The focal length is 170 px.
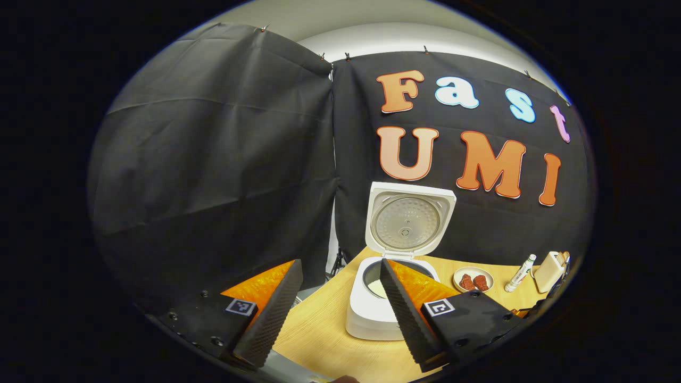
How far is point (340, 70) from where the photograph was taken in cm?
95.6

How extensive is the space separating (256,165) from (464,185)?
914 mm

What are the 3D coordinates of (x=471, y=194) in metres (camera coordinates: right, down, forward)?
(0.617, 0.000, 0.629)

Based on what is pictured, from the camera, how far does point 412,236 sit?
463 millimetres

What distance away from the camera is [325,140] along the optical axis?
1.012 meters

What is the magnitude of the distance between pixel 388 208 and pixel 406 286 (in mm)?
368

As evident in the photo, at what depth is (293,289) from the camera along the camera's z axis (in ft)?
0.368

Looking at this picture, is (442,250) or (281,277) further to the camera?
(442,250)

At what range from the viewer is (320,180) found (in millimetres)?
1019

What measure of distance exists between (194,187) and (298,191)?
53.0 centimetres

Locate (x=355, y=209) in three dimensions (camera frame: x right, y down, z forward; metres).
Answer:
(0.101, 0.113, 1.124)

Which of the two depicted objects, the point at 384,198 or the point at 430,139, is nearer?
the point at 384,198

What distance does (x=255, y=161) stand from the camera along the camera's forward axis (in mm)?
589

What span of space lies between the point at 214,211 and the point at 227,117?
371mm

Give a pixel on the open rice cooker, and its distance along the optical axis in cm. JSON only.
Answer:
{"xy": [373, 318], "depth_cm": 23.4}

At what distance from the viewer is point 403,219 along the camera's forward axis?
451 mm

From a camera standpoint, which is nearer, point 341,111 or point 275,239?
point 275,239

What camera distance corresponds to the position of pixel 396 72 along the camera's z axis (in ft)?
2.390
